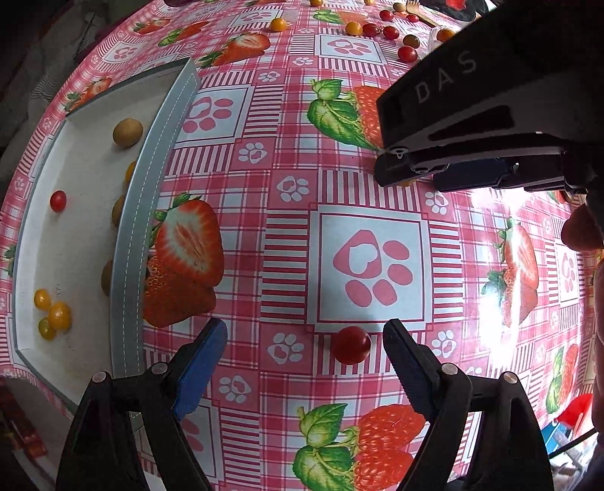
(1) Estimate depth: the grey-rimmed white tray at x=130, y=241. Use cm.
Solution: About 10.8 cm.
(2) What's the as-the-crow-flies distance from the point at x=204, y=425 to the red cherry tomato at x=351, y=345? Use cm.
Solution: About 10.8 cm, straight-line.
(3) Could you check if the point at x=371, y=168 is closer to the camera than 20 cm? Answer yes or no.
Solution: Yes
